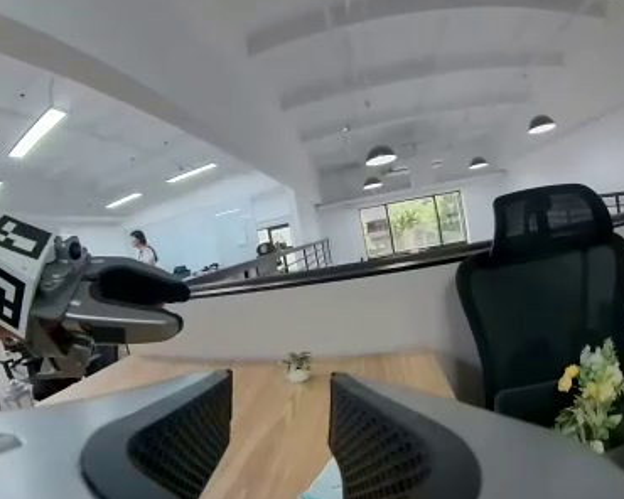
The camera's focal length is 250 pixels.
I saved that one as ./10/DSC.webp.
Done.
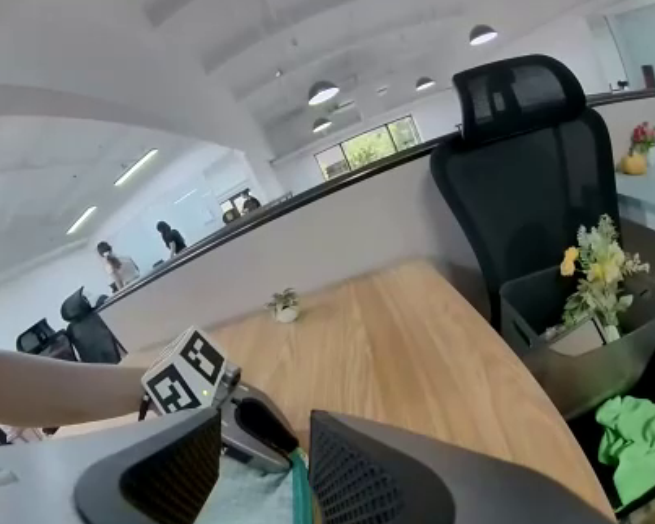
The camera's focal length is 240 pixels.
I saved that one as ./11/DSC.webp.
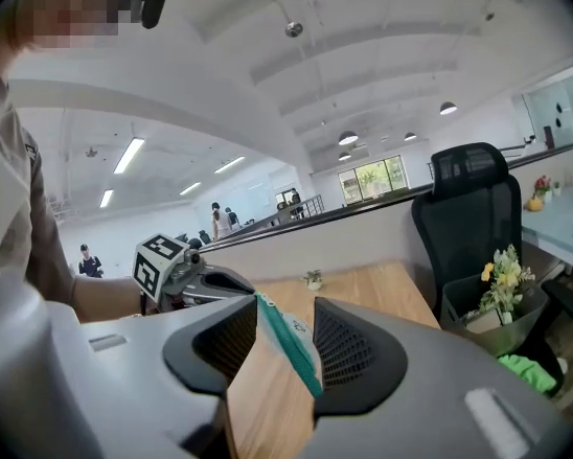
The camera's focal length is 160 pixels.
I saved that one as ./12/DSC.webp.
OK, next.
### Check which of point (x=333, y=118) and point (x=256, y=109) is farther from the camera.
Point (x=333, y=118)

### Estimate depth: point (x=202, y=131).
56.7 in

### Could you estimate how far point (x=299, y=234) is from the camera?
30.1 in

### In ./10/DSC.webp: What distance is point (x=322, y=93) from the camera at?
163.6 in

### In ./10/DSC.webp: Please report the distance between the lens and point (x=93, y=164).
158.9 in

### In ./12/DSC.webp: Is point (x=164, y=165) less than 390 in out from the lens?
Yes

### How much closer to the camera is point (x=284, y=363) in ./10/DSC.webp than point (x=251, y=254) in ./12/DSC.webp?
9.3 in

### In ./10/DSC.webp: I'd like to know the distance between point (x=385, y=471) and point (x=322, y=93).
196.3 in

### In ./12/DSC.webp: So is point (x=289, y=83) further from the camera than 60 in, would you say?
Yes

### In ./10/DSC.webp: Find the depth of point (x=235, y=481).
13.0 in

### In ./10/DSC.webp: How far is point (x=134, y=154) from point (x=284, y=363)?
222.0 in

